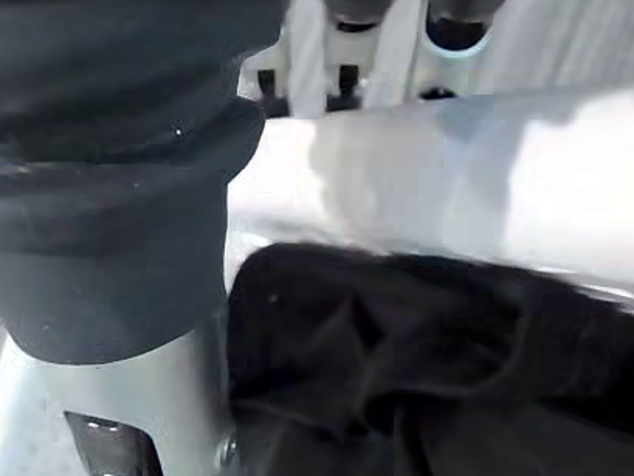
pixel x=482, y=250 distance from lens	97 mm
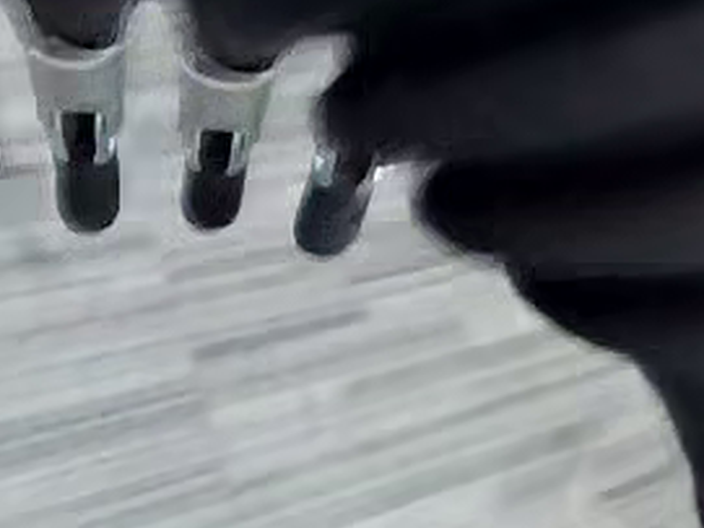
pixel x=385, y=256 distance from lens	761 mm
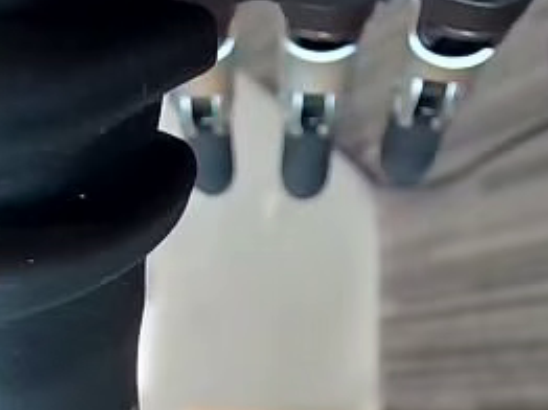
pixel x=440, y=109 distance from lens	143 mm
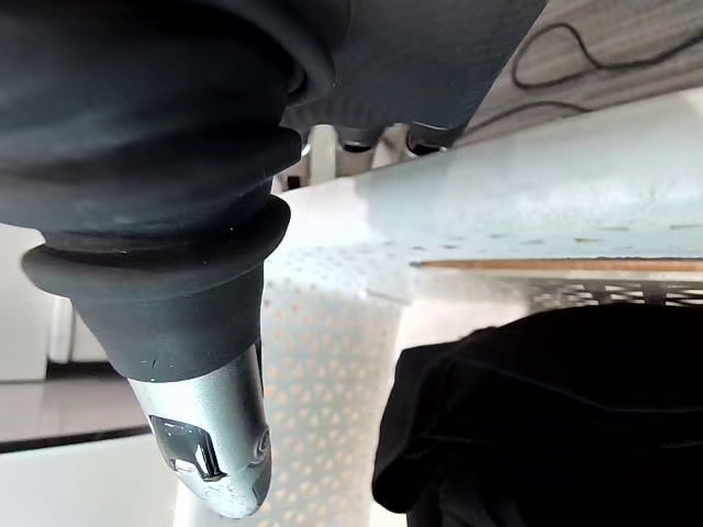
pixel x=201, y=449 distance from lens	83 mm
